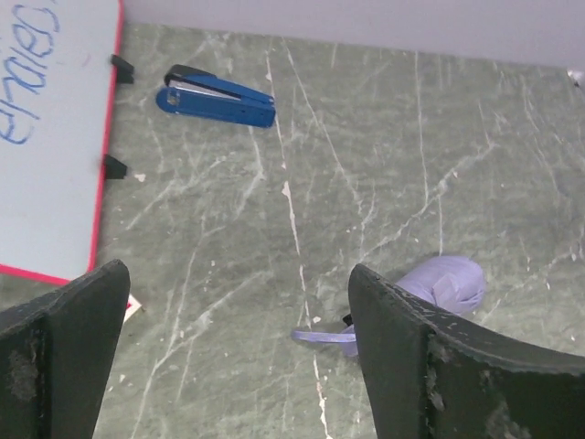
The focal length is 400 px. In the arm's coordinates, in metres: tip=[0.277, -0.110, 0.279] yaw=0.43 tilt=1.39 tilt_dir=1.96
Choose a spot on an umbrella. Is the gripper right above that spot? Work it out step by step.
Umbrella: pixel (444, 283)
Spot straight below the gripper: (188, 371)
Error right in the picture ~ 0.252 m
Error up in the picture ~ 0.087 m
Picture right, in the arm's axes = (cos(yaw), sin(yaw)) = (cos(0.43), sin(0.43)) = (0.909, 0.417)
Picture up, in the arm's axes = (-sin(yaw), cos(yaw)) = (-0.417, 0.909)
Move = error right * picture right + error up * picture up = 0.252 * (0.909, 0.417) + 0.087 * (-0.417, 0.909) = (0.193, 0.184) m
New position = tip + move = (0.277, -0.110) + (0.193, 0.184) = (0.470, 0.074) m
Length of the move = sqrt(0.193**2 + 0.184**2) = 0.267 m
Lined up (within 0.02 m)? 0.267 >= 0.02, so no
